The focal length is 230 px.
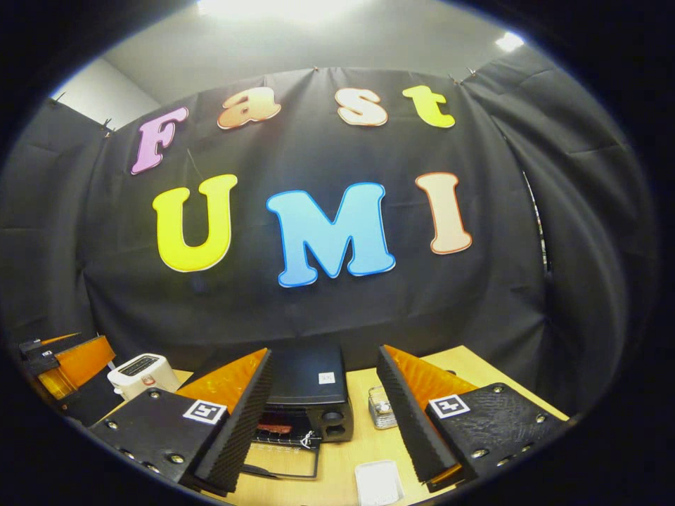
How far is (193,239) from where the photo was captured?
568 millimetres

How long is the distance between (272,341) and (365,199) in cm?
53.9

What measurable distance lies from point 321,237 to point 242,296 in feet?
0.975

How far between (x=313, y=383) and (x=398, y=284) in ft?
1.282

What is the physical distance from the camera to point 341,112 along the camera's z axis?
23.62 inches

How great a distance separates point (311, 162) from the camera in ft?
1.958

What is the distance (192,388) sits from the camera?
7.3 cm

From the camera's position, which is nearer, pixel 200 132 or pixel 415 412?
pixel 415 412

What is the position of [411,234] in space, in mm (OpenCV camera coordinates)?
(215, -61, 623)

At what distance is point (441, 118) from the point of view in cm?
61.7

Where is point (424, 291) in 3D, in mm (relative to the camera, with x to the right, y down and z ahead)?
(261, 128, 629)

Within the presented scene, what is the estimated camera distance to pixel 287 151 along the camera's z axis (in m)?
0.590

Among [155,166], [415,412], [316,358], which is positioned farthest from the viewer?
[155,166]

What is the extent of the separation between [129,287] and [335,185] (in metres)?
0.805

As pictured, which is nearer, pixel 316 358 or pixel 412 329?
pixel 316 358

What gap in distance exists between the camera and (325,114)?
0.596 m

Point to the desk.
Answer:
(353, 445)

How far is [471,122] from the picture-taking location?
1.999 ft
